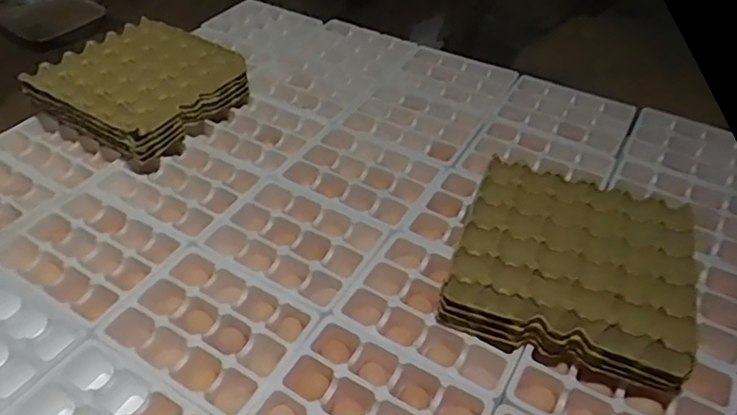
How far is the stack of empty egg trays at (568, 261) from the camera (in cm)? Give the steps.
Endpoints: (452, 256), (697, 320)
Physical span ≈ 35.1 cm
Apparent span = √((697 − 452)² + (320 − 256)²) = 253 px
Focal length ≈ 570 px
Distance from the camera = focal length × physical span / apparent span = 570 × 35.1 / 253 = 79.1 cm
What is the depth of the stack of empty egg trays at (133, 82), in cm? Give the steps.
Endpoints: (18, 78), (248, 94)
Physical span ≈ 43.8 cm
Apparent span = √((248 − 18)² + (94 − 78)²) = 231 px
Distance from the camera = focal length × physical span / apparent span = 570 × 43.8 / 231 = 108.1 cm
